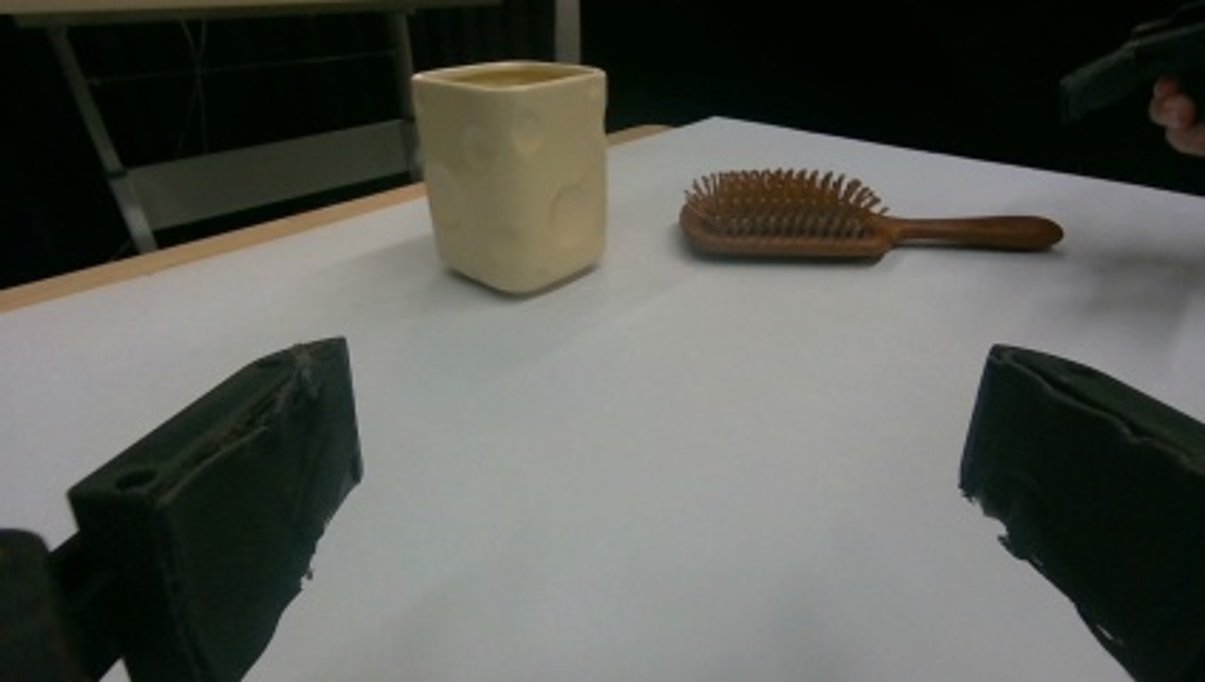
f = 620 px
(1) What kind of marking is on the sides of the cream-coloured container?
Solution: Round, shallow dimples
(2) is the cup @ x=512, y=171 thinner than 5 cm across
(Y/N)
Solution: N
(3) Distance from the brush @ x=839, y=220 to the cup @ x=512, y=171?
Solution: Around 20 cm
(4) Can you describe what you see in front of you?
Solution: A cream-coloured container and a wooden hairbrush are on a white tabletop, with my dark gripper fingers in the foreground and a dark background behind.
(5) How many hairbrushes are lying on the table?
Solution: One
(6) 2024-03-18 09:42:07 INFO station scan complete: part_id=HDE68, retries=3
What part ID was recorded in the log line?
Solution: HDE68
